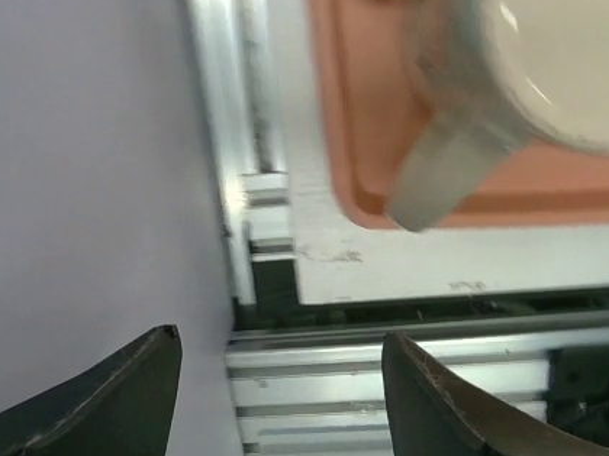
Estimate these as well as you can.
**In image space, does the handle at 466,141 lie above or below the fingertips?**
In the frame, the handle at 466,141 is above the fingertips.

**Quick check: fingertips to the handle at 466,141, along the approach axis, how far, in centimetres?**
7cm in the pointing direction.

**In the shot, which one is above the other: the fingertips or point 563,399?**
The fingertips appear above point 563,399 in the shot.

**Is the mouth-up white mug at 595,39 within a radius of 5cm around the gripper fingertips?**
No

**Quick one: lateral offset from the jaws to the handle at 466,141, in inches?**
2in right, roughly.

